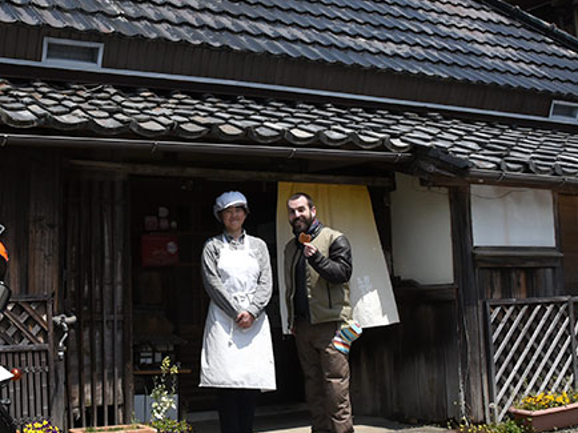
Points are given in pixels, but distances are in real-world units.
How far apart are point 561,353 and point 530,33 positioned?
625 centimetres

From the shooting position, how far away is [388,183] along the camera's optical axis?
9018 mm

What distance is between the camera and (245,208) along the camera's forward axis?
7447mm

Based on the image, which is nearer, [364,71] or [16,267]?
[16,267]

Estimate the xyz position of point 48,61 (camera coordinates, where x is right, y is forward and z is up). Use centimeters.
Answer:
(-234, 823, 150)

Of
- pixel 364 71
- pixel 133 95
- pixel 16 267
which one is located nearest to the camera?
pixel 16 267

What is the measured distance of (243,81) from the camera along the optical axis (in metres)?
9.32

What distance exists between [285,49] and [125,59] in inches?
73.6

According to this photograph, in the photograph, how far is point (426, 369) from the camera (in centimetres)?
862

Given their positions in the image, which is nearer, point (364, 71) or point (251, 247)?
point (251, 247)

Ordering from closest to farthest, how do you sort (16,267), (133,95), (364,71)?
(16,267)
(133,95)
(364,71)

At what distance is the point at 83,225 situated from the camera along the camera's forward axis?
24.5 feet

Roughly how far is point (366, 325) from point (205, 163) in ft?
7.23

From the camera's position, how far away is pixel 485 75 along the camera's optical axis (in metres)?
11.2

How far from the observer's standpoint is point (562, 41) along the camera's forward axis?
1368cm

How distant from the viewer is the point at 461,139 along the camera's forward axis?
29.7 feet

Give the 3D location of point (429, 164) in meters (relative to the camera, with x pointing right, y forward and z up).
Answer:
(1.28, 8.06, 0.48)

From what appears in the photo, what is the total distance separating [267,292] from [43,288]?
185cm

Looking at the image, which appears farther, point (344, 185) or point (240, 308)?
point (344, 185)

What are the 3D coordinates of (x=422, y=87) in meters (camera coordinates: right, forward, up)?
(1.62, 10.65, 1.58)

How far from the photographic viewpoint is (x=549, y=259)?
29.9 feet

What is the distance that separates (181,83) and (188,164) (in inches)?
45.3

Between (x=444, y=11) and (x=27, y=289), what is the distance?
805 centimetres
